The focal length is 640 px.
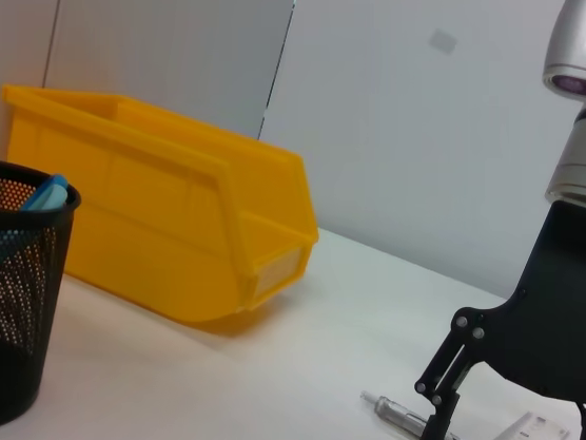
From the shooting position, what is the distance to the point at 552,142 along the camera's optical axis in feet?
2.488

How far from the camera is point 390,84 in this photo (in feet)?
2.647

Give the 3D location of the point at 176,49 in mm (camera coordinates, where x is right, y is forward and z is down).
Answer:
(-115, 632, -169)

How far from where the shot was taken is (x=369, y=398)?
0.415m

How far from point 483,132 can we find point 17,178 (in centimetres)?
59.2

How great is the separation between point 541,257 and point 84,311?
0.283 m

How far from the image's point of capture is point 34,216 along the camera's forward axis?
0.872 feet

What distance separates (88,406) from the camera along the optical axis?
1.070 feet

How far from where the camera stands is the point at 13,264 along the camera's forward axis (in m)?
0.273

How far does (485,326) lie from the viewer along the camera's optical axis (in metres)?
0.318

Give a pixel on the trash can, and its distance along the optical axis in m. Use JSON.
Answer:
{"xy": [171, 220], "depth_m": 0.426}

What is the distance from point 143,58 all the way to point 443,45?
0.375 m

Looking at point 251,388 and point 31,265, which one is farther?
point 251,388

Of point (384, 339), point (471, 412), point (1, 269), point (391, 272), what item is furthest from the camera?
point (391, 272)

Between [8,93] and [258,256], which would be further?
[258,256]

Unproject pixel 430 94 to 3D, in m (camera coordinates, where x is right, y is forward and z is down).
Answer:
(0.169, 0.794, -0.154)

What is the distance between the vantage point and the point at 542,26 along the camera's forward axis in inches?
29.27

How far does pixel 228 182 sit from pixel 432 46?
0.475 metres
